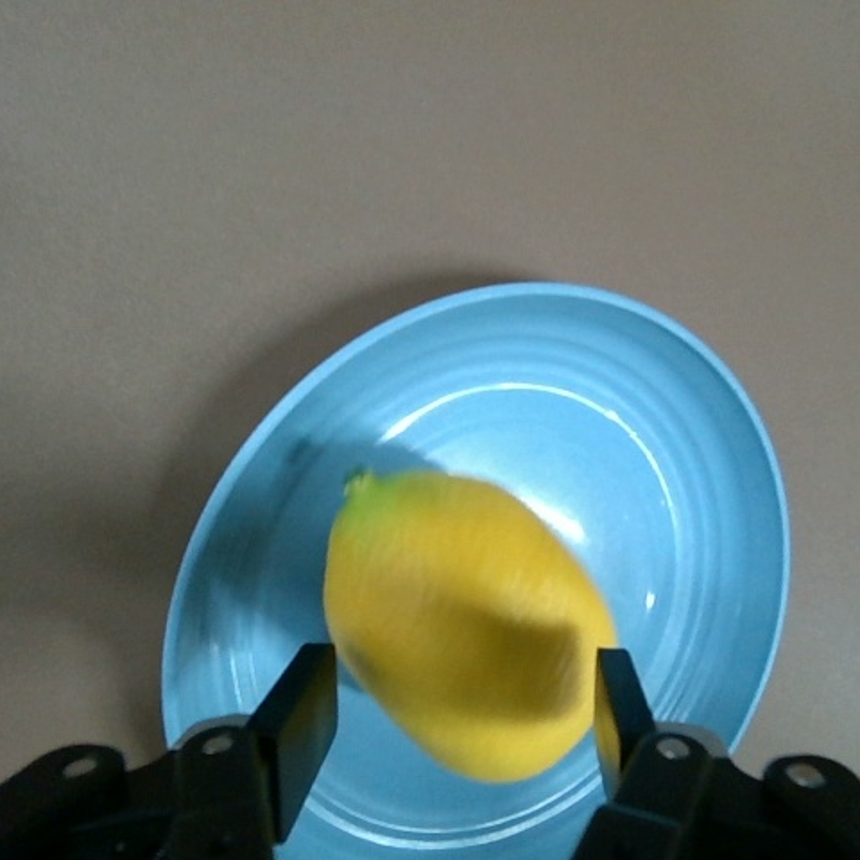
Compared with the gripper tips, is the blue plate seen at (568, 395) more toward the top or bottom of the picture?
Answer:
top
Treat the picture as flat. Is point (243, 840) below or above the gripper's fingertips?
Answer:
below
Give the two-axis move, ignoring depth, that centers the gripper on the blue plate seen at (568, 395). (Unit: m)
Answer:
0.029 right; 0.071 up
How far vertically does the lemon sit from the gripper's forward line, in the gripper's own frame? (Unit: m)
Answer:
0.025 up
